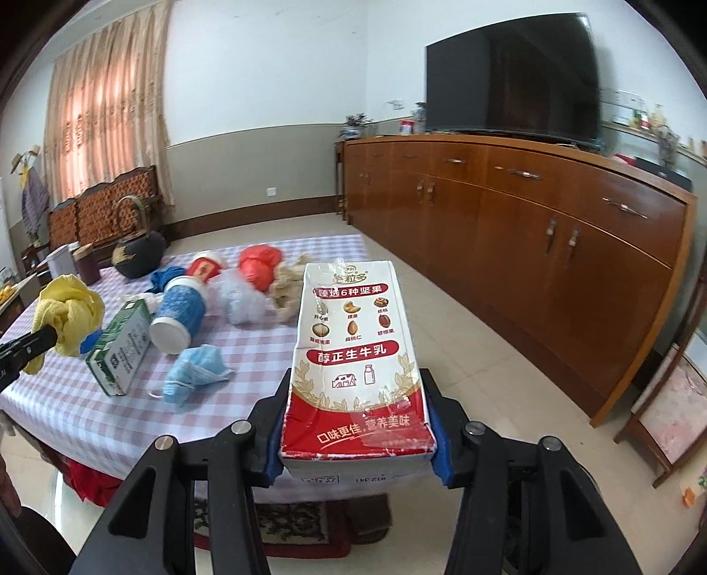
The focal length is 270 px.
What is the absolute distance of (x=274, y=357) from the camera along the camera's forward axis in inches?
10.77

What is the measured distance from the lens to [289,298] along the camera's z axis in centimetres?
32.1

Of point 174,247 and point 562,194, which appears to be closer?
point 562,194

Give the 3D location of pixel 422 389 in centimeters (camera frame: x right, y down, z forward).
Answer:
(2.4, 3.1, 9.4)

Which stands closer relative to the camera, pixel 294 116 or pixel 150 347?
pixel 150 347

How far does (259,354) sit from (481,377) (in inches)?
30.70

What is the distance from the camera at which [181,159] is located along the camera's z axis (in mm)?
1932

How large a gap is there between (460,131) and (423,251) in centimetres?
73.9

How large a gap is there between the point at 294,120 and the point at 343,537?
2.91m

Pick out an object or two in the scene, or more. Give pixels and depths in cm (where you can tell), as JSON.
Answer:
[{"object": "blue paper cup", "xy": [179, 316], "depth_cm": 26.0}, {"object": "red bag", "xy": [259, 266], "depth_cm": 38.5}, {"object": "green carton", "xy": [122, 350]}]

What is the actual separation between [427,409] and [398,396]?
0.01 m

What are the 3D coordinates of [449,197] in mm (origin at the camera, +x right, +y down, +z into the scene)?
(415, -480, 1102)

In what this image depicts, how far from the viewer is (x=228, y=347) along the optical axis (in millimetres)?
285

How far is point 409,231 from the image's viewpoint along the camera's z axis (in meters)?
1.48

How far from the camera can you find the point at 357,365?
0.341 ft

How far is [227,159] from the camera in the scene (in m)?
2.12

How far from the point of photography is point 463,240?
42.97 inches

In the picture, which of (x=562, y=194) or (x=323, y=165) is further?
(x=323, y=165)
